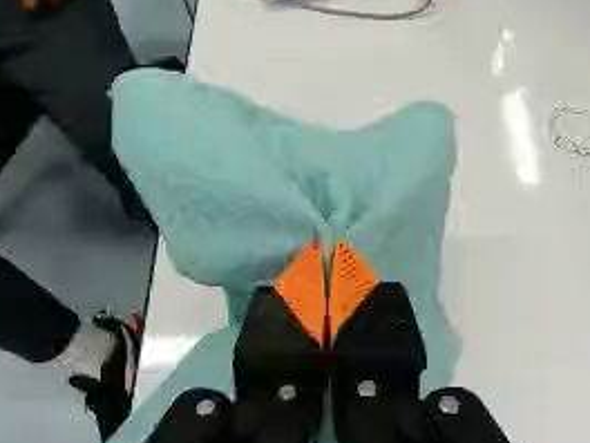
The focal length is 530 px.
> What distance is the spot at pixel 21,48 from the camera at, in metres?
0.745 metres, roughly.
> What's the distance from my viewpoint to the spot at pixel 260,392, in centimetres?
That's 13.1 centimetres.
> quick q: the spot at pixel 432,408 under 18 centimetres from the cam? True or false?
true
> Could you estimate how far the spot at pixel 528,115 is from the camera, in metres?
About 0.445 metres.
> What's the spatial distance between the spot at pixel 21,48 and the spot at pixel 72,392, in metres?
I get 0.692 metres.
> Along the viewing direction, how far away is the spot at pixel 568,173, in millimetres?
The camera is 417 millimetres from the spot at pixel 568,173.
